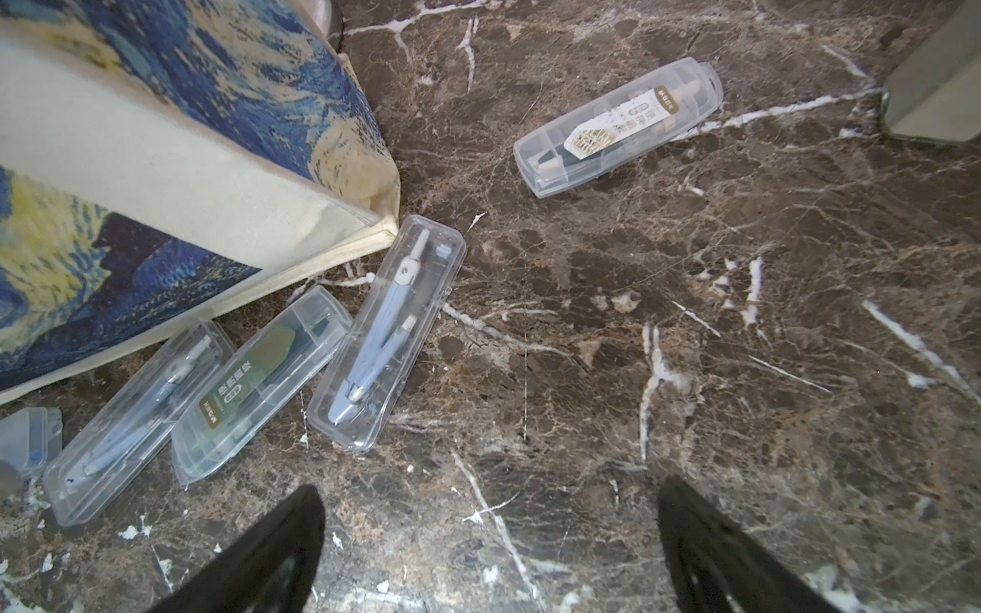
To push the marble off the nearer of the photo's left and right edges, which side of it do I poke, left or right?
left

On which side of the marble, right or left as the camera sees it, should a brace go so it doesn't tip when the gripper pushes it sideways?
right

